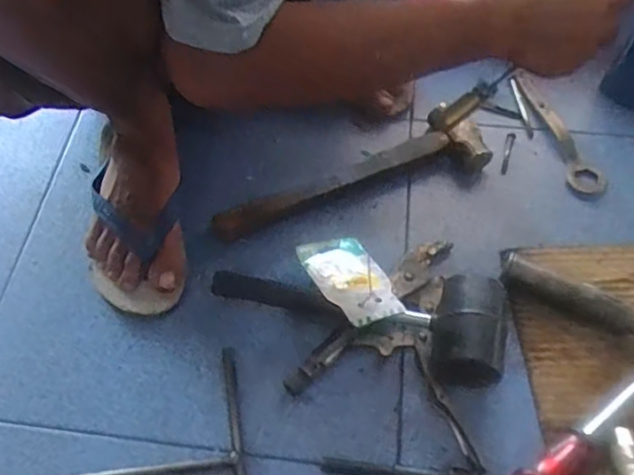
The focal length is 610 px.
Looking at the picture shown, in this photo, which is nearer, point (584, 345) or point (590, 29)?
point (590, 29)

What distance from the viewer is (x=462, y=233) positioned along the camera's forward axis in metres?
0.650

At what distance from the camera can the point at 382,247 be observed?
0.638m

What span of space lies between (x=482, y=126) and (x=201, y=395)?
436 millimetres

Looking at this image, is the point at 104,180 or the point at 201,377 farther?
the point at 104,180

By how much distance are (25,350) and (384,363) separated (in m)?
0.342

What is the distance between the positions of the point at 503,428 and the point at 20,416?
17.02 inches

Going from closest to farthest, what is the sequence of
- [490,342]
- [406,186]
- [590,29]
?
[590,29] → [490,342] → [406,186]

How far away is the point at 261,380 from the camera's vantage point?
556 millimetres

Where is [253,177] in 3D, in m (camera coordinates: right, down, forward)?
(-0.071, -0.068, 0.678)

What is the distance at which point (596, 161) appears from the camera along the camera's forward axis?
69.8 centimetres

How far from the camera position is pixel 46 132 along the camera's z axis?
2.317 ft

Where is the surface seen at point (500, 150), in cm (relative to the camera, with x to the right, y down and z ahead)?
(20.8, -9.9, 70.1)

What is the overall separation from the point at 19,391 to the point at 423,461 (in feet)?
1.216

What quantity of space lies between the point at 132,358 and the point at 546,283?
0.393 metres

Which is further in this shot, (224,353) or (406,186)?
(406,186)

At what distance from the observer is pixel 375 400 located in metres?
0.550

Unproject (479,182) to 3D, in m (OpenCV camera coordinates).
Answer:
(0.179, -0.061, 0.679)

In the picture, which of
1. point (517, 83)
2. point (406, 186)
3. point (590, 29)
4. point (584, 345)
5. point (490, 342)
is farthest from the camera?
point (517, 83)

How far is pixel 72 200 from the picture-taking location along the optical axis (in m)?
0.657

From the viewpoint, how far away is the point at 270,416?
53.9cm

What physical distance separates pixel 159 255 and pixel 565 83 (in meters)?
0.535

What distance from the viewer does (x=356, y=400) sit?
547 mm
